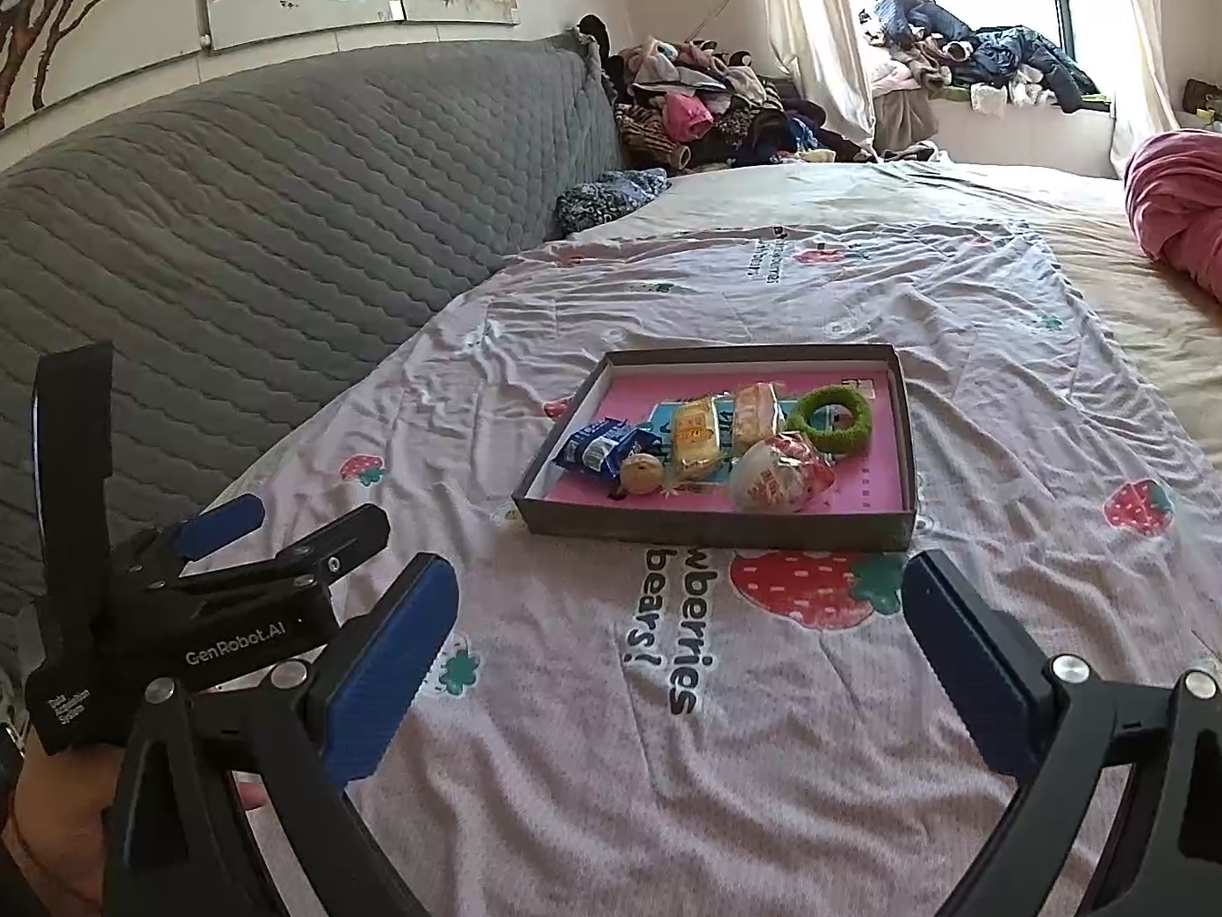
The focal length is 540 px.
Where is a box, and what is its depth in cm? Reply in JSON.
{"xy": [861, 498], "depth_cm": 38.1}
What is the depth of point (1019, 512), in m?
0.327
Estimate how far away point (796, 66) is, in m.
2.151
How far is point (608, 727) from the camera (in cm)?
25.9
